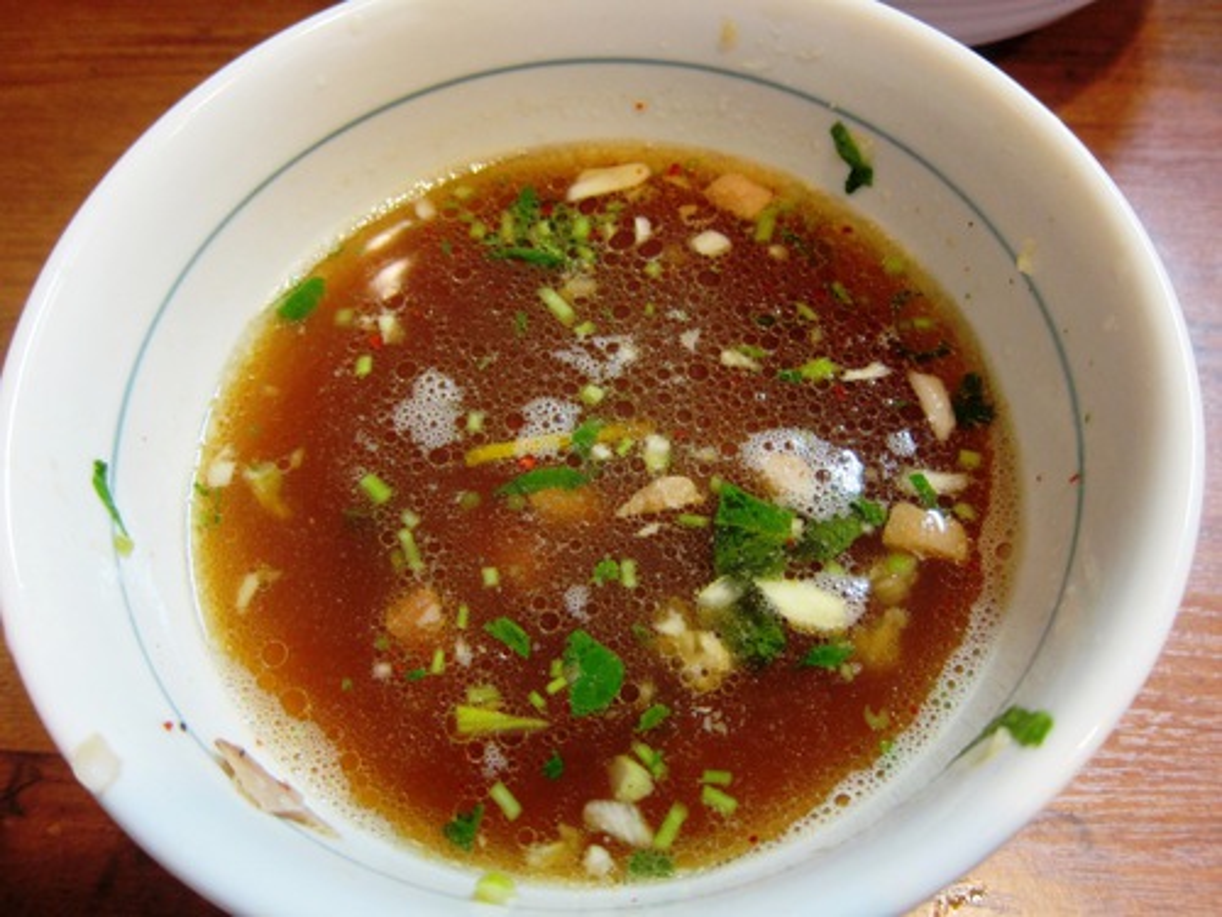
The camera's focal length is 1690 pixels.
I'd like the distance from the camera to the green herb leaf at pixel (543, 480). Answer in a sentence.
The depth is 26.6 centimetres.
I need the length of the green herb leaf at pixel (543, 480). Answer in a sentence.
That's around 1.4 centimetres.
